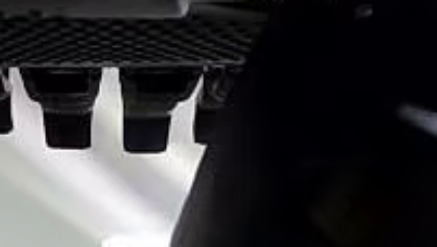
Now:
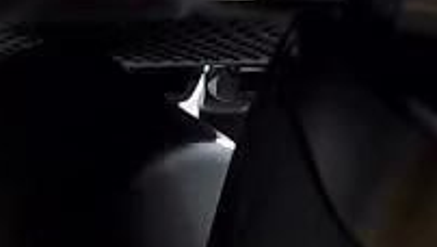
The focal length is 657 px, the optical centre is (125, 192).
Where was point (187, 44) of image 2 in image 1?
on the gripper
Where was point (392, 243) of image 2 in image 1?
on the gripper
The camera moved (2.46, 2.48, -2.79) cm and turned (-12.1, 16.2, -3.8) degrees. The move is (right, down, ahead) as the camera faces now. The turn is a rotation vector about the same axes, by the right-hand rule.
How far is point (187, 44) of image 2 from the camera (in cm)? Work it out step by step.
In image 1: it moves with the camera, so can't triangulate
Depth by eye ≈ 8.0 cm
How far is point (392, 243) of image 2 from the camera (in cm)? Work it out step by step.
In image 1: it moves with the camera, so can't triangulate
Depth by eye ≈ 6.0 cm
